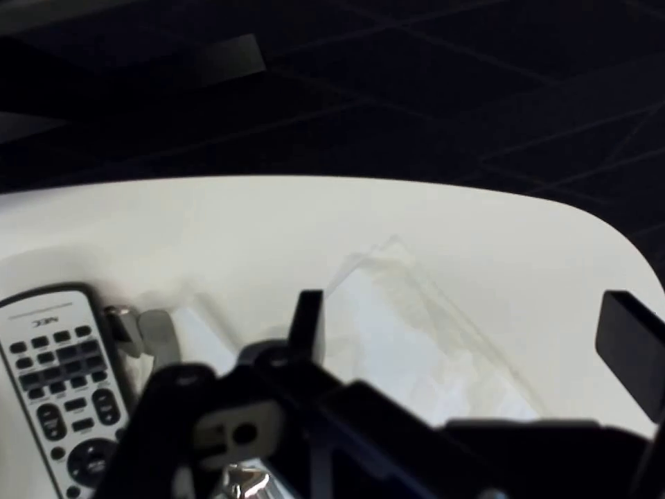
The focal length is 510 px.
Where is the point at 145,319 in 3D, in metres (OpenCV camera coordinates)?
(-0.103, 0.039, 0.290)

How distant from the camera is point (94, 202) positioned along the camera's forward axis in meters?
0.281

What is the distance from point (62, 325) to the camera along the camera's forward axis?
0.886ft

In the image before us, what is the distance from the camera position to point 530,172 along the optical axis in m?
1.147

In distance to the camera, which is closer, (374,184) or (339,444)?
(339,444)

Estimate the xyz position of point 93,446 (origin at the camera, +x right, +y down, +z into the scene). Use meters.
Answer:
(-0.129, 0.107, 0.285)

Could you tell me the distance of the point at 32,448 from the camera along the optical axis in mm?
303

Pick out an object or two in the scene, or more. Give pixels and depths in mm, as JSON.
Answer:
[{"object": "table", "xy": [249, 222], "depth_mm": 295}, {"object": "remote", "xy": [66, 387], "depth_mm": 276}, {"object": "paper towel", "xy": [415, 339], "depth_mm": 326}]

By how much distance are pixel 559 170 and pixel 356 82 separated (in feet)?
1.719

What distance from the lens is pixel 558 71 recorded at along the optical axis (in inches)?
43.44

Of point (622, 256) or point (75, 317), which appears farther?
point (622, 256)

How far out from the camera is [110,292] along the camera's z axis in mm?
291

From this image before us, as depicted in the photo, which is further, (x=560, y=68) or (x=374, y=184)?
(x=560, y=68)

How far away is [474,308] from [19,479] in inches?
11.42

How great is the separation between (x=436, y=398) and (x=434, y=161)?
0.826 meters

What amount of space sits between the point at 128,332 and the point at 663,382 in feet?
0.843

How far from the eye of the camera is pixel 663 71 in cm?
116.1

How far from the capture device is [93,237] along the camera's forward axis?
0.932 ft
